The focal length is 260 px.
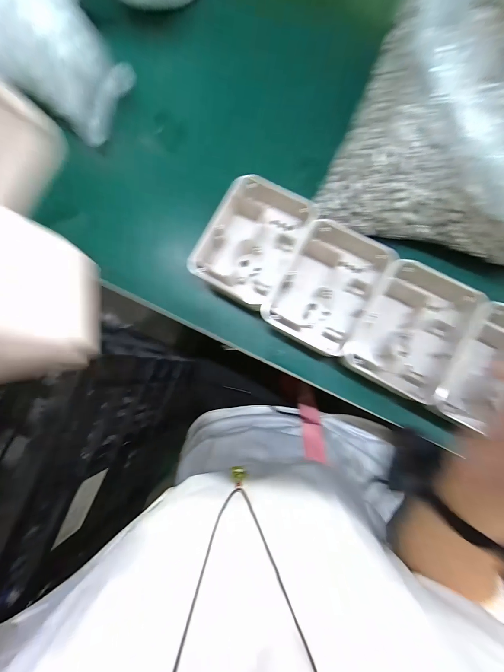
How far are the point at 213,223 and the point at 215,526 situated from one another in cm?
29.3

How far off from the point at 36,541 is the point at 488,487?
1.384 feet

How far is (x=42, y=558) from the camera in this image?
0.307 meters

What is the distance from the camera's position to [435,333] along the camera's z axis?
28.2 cm

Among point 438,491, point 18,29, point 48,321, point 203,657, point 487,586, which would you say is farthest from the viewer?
point 18,29

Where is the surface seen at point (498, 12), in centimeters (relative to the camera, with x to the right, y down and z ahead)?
(20.5, -26.9, 22.0)

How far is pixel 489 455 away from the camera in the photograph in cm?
16.4

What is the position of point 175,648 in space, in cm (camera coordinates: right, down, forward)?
(-4.1, 16.9, 14.0)

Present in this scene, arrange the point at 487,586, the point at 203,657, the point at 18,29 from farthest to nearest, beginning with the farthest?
the point at 18,29, the point at 487,586, the point at 203,657

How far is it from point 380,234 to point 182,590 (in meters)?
0.369

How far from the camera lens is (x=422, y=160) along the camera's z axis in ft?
0.805

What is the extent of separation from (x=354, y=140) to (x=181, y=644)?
426mm

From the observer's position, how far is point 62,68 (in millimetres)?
307

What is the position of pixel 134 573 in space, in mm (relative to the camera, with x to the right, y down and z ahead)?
(-82, 167, 184)

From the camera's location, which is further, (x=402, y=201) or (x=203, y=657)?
(x=402, y=201)

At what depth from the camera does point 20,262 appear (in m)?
0.090

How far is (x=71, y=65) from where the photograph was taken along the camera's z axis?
30.7 cm

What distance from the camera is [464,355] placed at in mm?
261

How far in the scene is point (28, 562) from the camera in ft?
0.938

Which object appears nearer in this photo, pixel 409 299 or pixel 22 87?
pixel 409 299

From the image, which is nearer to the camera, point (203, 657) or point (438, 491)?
point (203, 657)

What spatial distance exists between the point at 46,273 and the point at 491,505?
0.903 ft

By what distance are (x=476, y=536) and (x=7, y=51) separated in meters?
0.645
